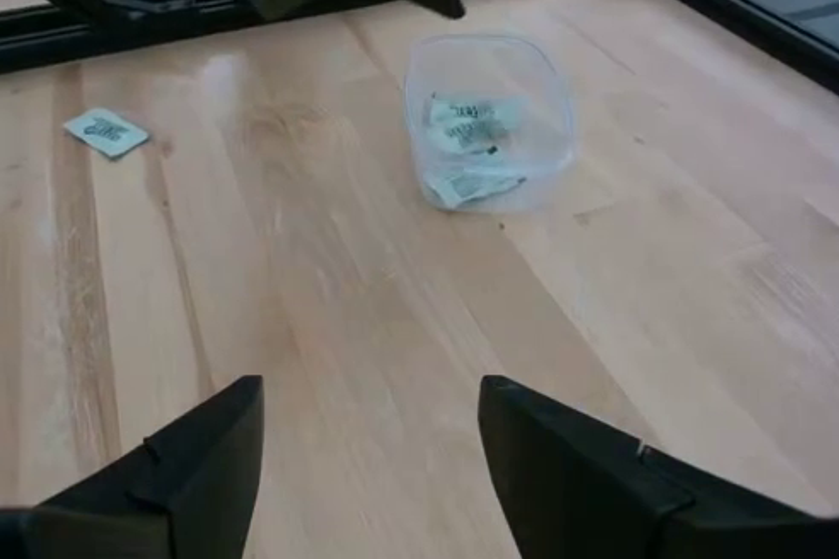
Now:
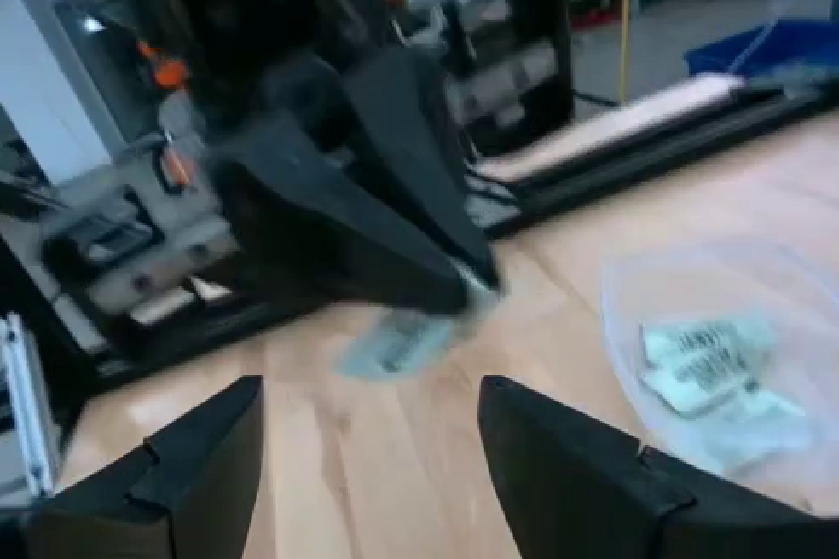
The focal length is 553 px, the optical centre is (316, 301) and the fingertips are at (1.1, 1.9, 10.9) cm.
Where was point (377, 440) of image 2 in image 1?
[199, 168]
